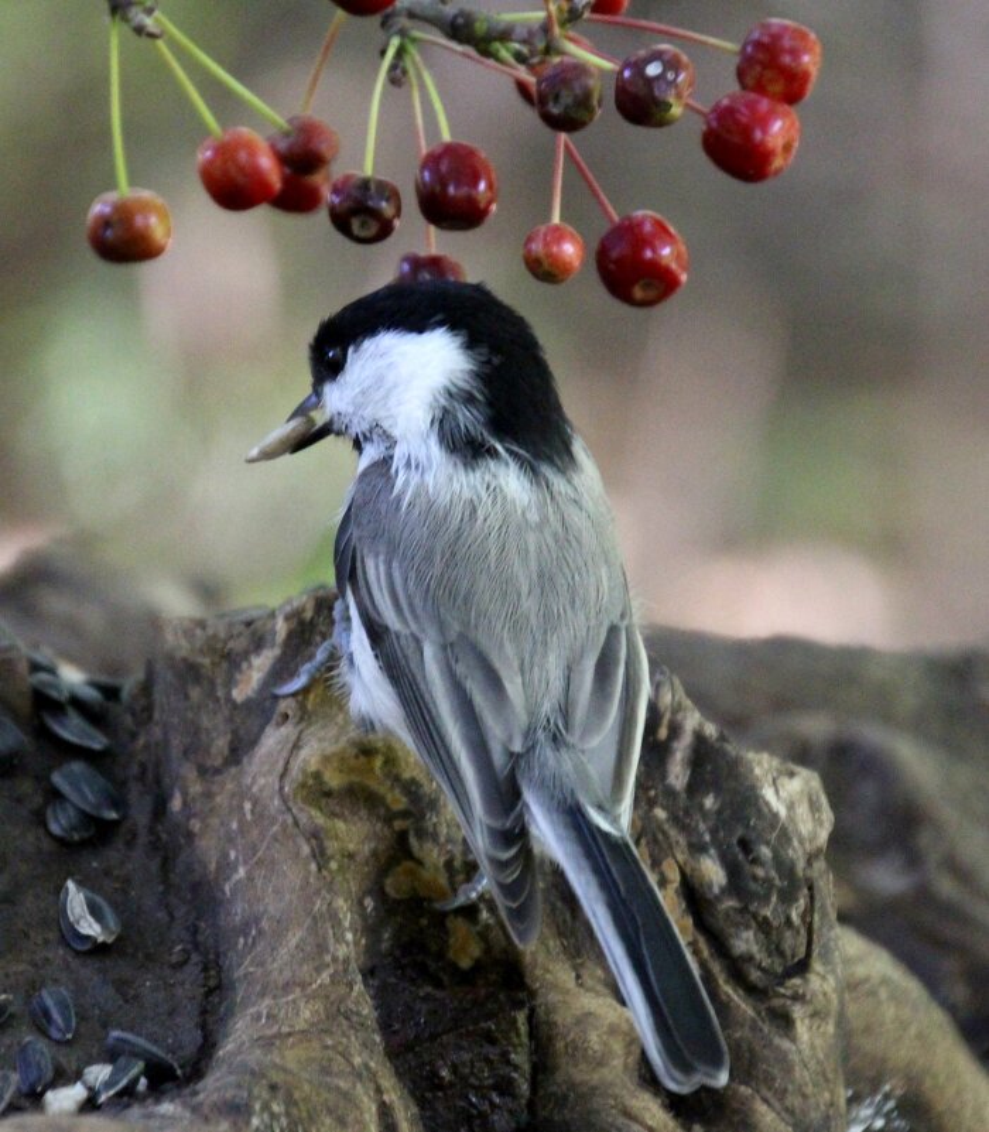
the bird at (496, 625) width (inches): 1.8
range to the sunflower seed shell at (89, 790) (inches): 12.5
the scattered seed husk at (146, 1054) actual length (inches): 0.4
